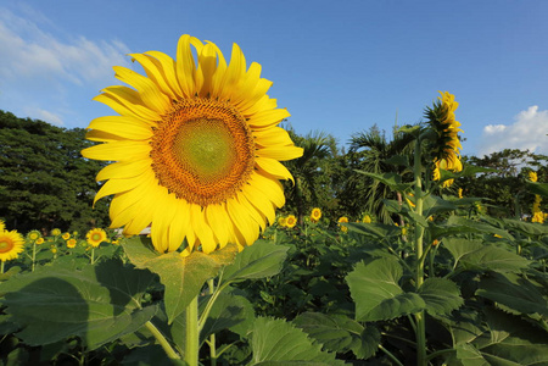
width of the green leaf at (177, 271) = 76 millimetres.
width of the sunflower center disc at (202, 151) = 111 millimetres.
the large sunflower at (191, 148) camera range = 374 millimetres.
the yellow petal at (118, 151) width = 18 millimetres.
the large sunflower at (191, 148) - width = 222 millimetres.
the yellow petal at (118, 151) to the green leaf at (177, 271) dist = 129 millimetres.
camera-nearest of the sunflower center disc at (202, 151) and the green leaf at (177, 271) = The green leaf.
